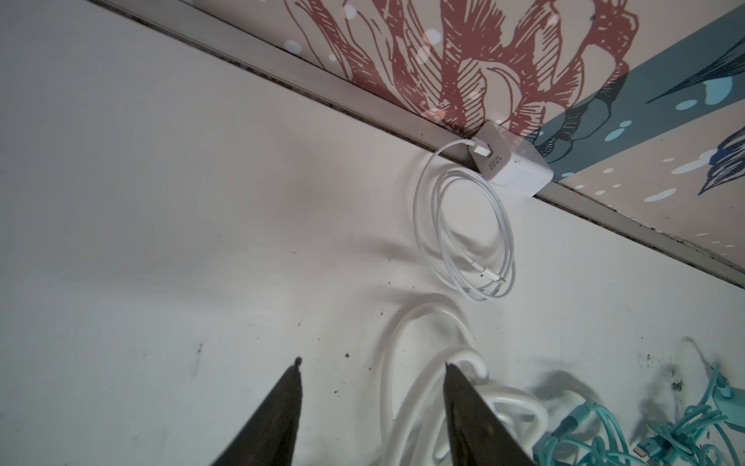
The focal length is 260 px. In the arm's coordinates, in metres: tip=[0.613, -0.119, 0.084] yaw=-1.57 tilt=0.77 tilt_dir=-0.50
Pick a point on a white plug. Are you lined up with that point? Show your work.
White plug: at (513, 166)
Spot straight below the gripper: (324, 340)
Offset right in the image ≈ 0.138 m
Offset up in the image ≈ 0.113 m
Image right, in the arm's axes = (cos(yaw), sin(yaw)) = (cos(-1.57), sin(-1.57)) = (0.001, -1.000)
Image up, in the arm's axes = (-sin(yaw), cos(yaw)) = (1.000, 0.001)
Move = offset right × image right + offset up × image up = 0.138 × (0.001, -1.000) + 0.113 × (1.000, 0.001) = (0.113, -0.138) m
Target = tip + move = (0.613, -0.119) + (0.113, -0.138) = (0.726, -0.257) m
Distance to move = √(0.113² + (-0.138)²) = 0.178 m
Lined up (within 0.02 m)? 0.178 ≥ 0.02, so no
